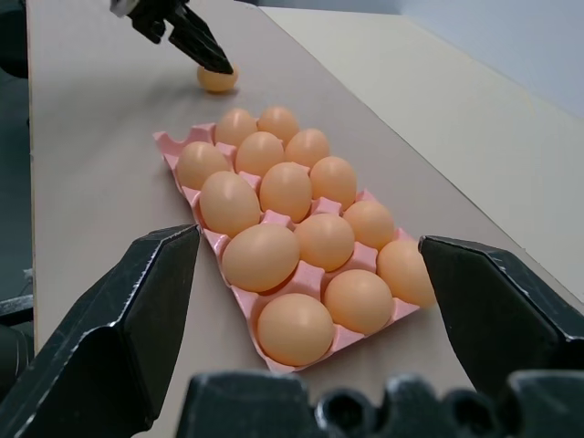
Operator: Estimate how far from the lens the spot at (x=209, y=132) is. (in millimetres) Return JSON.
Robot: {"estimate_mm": 327}
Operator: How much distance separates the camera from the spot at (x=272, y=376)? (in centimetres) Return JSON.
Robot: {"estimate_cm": 4.9}
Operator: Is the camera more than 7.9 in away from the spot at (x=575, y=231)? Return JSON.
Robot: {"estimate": true}
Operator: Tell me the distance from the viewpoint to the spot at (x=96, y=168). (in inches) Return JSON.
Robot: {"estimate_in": 12.2}
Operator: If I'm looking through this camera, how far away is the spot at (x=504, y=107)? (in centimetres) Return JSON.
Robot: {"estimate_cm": 57.8}
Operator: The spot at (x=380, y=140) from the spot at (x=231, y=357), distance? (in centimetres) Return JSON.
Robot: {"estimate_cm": 31.4}
